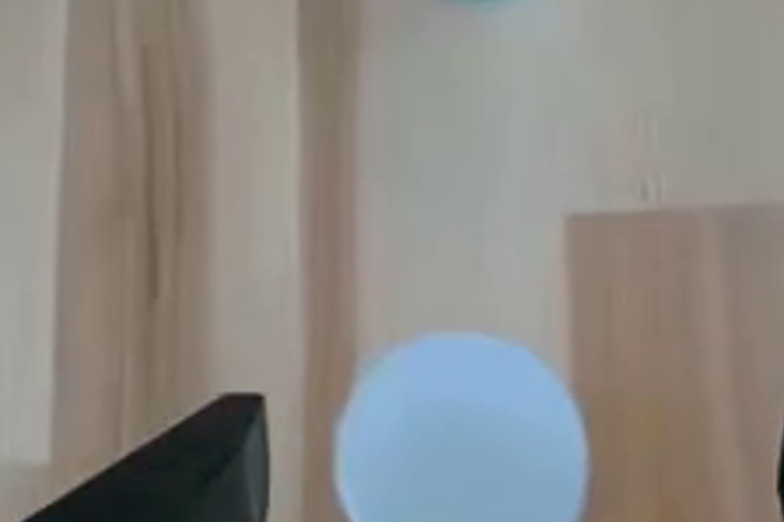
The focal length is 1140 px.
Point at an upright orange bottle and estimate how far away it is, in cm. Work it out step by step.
Position in the image: (463, 457)
Endpoints: (334, 464), (586, 464)
Apparent size = 586 - 334 = 252 px
Actual size ~ 2.6 cm
Depth = focal length * actual size / apparent size = 1140 * 2.6 / 252 = 11.8 cm
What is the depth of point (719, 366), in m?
0.171
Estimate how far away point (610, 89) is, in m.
0.182
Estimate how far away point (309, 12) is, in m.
0.194
